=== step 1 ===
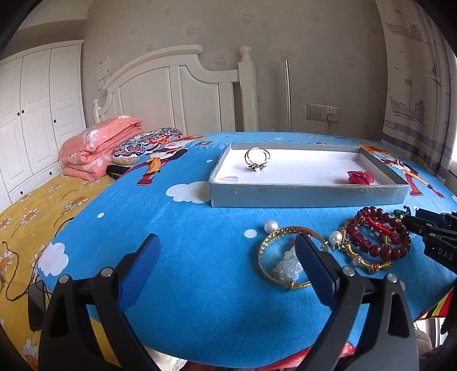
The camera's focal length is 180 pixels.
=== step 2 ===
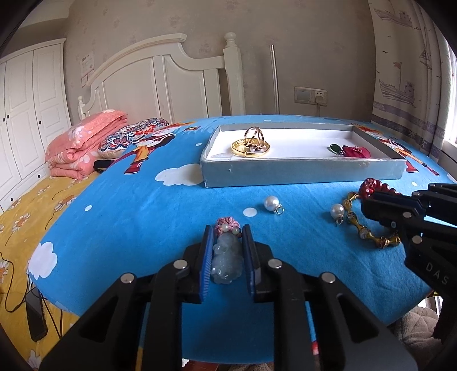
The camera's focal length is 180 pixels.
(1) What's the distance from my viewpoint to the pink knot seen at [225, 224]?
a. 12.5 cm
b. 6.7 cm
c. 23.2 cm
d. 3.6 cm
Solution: a
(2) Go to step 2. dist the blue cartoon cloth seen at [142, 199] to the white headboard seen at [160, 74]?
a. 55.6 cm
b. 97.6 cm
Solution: b
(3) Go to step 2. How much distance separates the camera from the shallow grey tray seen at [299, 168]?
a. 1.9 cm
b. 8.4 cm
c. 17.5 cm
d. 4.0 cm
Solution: c
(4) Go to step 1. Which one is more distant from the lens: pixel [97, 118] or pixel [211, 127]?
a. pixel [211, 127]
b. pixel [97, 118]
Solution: b
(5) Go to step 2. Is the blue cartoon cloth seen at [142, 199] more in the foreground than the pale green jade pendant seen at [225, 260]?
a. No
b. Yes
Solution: a
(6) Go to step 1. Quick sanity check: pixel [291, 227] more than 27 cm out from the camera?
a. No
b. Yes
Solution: a
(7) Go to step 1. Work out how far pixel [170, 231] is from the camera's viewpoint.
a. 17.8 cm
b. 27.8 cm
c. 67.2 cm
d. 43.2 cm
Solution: a
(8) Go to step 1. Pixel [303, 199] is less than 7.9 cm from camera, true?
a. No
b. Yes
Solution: a
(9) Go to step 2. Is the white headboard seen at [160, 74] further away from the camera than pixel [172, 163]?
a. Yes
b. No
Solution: a
